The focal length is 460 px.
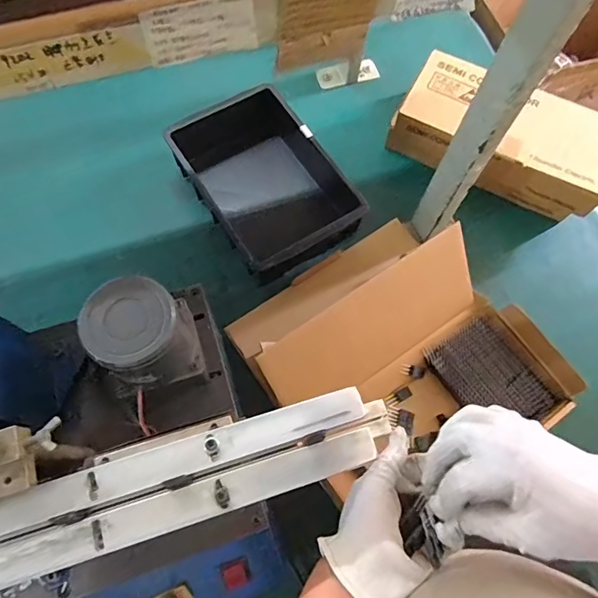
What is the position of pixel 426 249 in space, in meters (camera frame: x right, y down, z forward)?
(0.180, -0.070, 0.650)

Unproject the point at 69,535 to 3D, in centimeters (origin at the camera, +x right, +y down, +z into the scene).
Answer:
(-15.2, 15.7, 30.5)

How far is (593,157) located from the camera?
2.298 feet

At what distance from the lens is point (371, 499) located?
365 millimetres

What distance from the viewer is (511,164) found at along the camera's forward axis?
2.319 feet

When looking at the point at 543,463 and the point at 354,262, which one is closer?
the point at 543,463

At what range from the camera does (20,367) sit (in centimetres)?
41.9

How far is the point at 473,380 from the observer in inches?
25.74

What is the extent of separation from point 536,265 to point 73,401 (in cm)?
71.3

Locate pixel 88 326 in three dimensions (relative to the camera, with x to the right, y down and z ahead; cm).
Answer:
(-16.5, 2.2, 36.0)

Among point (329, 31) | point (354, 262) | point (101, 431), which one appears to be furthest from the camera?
point (354, 262)

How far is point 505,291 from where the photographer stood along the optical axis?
767 millimetres

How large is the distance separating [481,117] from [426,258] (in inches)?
7.77

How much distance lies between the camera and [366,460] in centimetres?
33.3

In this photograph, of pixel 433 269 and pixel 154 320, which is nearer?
pixel 154 320

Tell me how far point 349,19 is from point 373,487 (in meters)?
0.38

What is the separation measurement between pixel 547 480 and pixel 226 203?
60.0 centimetres

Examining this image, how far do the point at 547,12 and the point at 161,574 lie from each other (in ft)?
2.10

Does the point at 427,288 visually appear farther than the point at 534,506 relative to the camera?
Yes

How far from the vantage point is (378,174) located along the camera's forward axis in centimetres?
82.3

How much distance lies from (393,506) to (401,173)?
607 millimetres

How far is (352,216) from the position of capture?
2.301ft

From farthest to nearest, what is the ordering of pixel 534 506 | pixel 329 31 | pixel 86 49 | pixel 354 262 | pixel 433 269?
pixel 354 262, pixel 433 269, pixel 329 31, pixel 86 49, pixel 534 506
